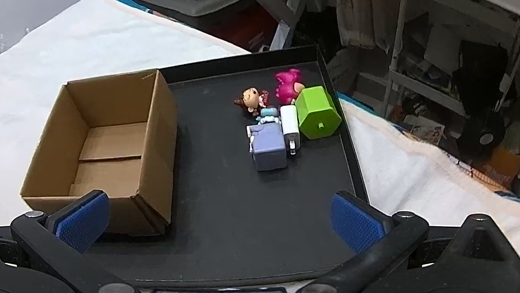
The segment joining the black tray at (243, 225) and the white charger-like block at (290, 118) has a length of 5.5 inches.
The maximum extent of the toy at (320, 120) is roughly 2.5 inches.
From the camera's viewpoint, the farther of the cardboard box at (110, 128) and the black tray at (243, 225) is the cardboard box.
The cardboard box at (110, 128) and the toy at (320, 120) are 12.0 inches apart.
